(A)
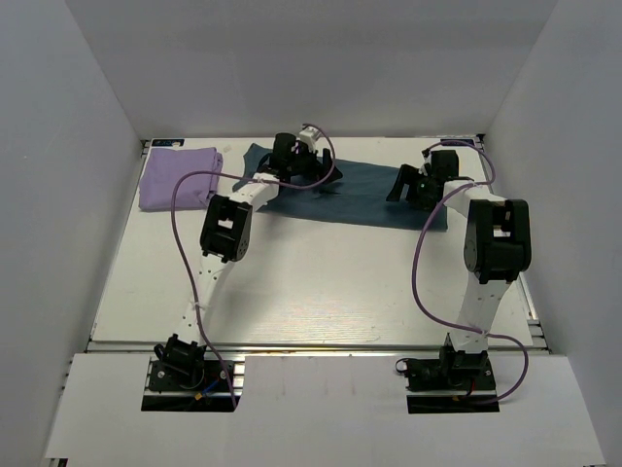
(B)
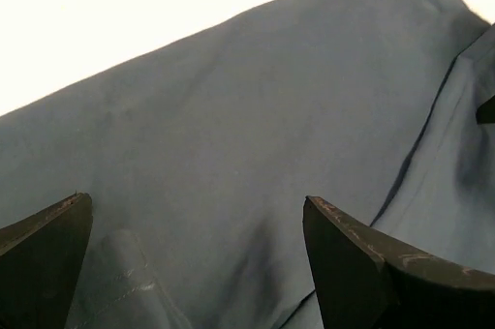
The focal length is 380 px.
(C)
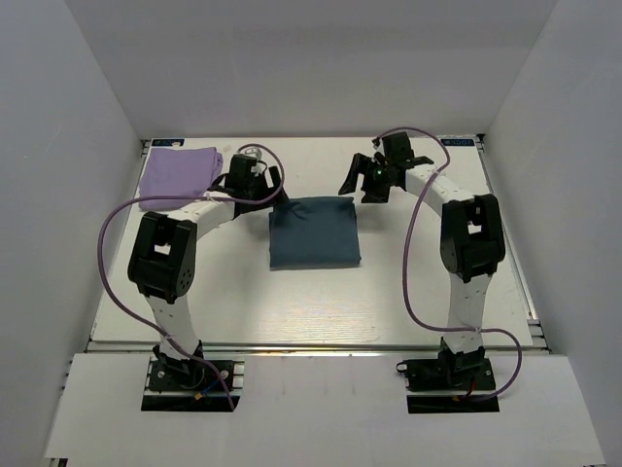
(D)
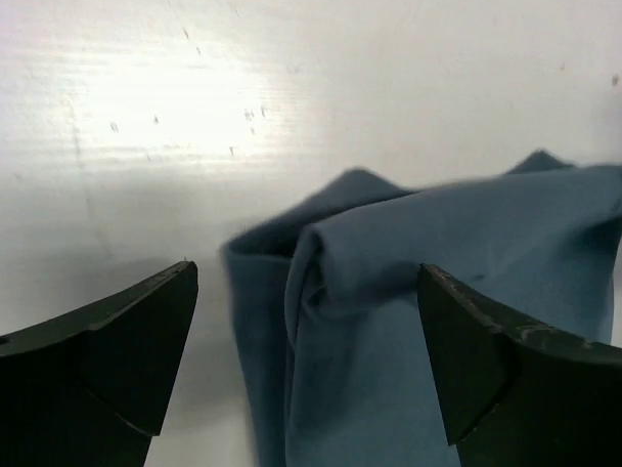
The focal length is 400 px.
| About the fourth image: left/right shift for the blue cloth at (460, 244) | 7.2 cm to the right |
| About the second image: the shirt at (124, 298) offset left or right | 2.7 cm to the left |
